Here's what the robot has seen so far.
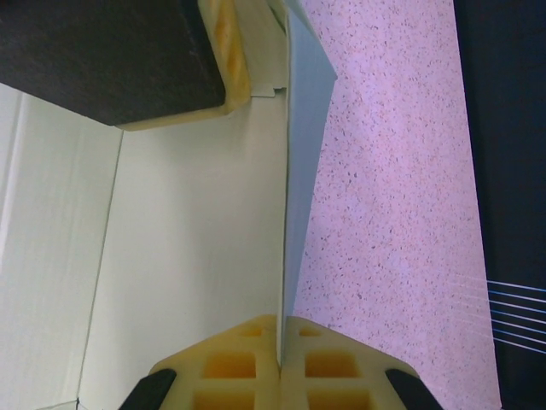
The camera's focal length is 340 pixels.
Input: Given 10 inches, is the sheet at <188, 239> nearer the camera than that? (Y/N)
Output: Y
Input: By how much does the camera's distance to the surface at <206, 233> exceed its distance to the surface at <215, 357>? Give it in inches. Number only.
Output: 3.4
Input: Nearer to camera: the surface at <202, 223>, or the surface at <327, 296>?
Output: surface at <202, 223>
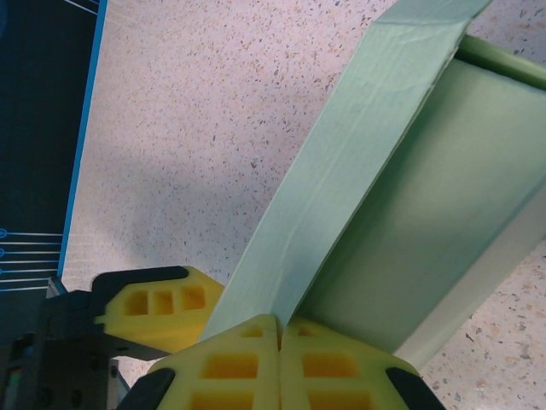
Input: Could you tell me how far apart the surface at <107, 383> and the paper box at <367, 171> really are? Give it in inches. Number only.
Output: 6.1
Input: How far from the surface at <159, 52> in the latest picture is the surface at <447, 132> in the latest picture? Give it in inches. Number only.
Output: 16.6
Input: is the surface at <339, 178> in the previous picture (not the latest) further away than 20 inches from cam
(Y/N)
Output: N
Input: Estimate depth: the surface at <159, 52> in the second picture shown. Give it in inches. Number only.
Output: 15.9
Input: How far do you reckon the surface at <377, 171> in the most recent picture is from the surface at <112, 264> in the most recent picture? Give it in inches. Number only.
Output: 18.0
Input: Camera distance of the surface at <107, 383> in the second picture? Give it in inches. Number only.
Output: 6.0
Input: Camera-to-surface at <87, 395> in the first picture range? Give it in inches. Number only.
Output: 6.6
